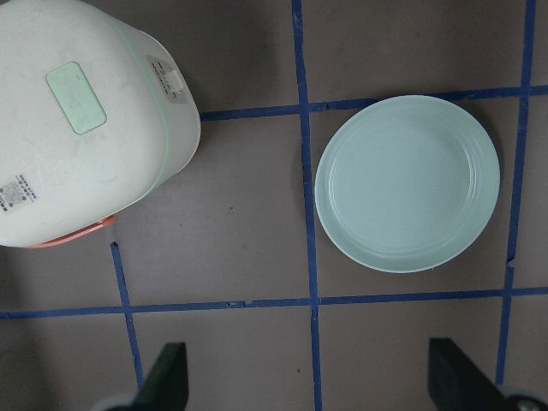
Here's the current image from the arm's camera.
So how far away from us is the surface at <217, 81> in this picture? Reply in plain English.
I'd say 44.3 cm.
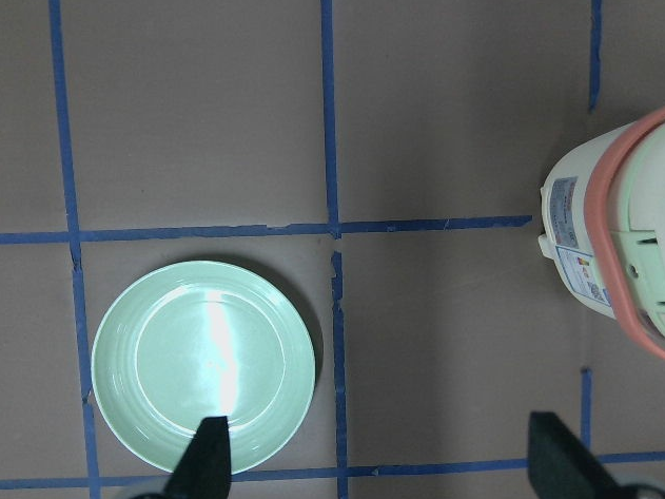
So how far away from us is the surface at <250, 476> in this picture? Reply in plain English.
I'd say 48.5 cm.
